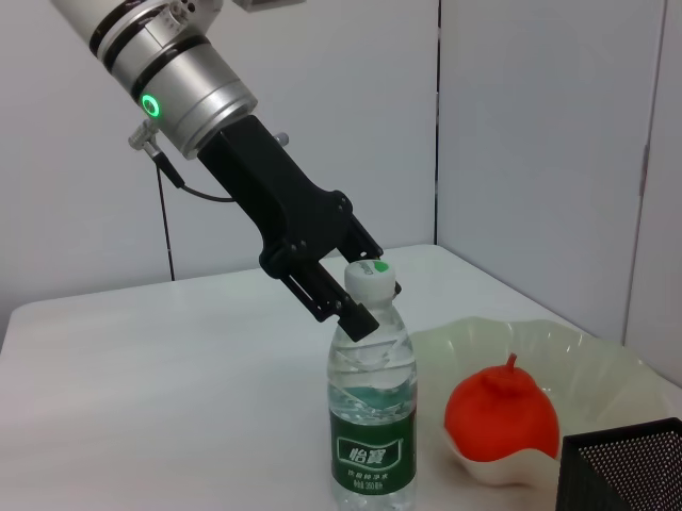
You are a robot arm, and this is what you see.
Which sits closer to the camera, the spot at pixel x=392, y=199 or the spot at pixel x=10, y=464, in this frame? Answer: The spot at pixel x=10, y=464 is closest.
In this picture, how far from the camera is the spot at pixel x=624, y=368? Answer: Looks like 21.0 inches.
What's the camera's distance to the spot at pixel x=474, y=153? Answer: It's about 34.1 inches away.
When you look at this picture and think about how far things are from the camera, which would you say is nearer, the spot at pixel x=506, y=449 or the spot at pixel x=101, y=85? Answer: The spot at pixel x=506, y=449 is nearer the lens.
distance from camera to the spot at pixel x=549, y=159? Answer: Looks like 28.4 inches.
